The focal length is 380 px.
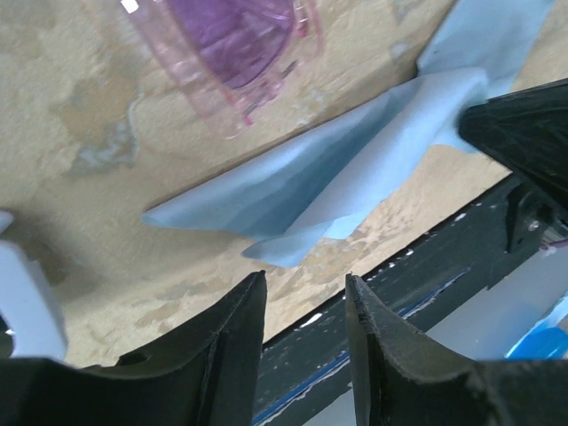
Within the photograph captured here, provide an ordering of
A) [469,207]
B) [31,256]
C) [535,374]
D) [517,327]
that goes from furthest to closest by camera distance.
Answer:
[517,327], [469,207], [31,256], [535,374]

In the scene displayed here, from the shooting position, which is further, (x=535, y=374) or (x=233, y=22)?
(x=233, y=22)

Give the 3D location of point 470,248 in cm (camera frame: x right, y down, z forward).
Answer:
(13.5, 2.5, 26.2)

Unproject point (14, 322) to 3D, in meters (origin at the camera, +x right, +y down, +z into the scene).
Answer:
(-0.073, 0.030, 0.112)

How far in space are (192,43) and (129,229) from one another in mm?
66

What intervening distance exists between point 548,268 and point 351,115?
13.75 inches

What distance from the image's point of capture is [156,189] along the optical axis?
0.135 metres

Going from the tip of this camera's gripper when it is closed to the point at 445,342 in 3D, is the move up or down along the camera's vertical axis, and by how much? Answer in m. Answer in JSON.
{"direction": "down", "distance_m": 0.096}

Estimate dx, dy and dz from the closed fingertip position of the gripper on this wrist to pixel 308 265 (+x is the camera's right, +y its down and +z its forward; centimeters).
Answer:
(0.5, 0.2, 4.9)

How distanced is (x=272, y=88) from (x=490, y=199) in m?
0.184

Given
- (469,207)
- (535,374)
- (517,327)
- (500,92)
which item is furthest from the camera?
(517,327)

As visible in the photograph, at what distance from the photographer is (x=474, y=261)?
275 mm

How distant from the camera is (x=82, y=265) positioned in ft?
0.455

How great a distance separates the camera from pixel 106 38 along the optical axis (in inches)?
4.10

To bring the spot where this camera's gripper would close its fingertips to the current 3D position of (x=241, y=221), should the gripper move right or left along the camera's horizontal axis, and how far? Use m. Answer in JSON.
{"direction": "left", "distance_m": 0.025}

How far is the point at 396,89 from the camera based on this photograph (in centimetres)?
15.4

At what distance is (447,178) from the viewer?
211 mm

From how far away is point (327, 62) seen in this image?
0.446 ft

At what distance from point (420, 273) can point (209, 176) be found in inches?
6.71

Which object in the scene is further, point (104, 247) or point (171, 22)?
point (104, 247)

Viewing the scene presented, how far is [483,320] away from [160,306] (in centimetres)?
32.6

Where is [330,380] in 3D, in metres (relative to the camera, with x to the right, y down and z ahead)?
(0.034, 0.119, 0.269)

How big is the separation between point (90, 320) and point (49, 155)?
0.229 ft

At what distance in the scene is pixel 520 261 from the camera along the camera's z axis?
0.320m

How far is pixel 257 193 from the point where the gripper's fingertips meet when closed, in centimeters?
3.8

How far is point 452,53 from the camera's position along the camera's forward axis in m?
0.156

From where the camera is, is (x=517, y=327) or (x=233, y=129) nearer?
(x=233, y=129)
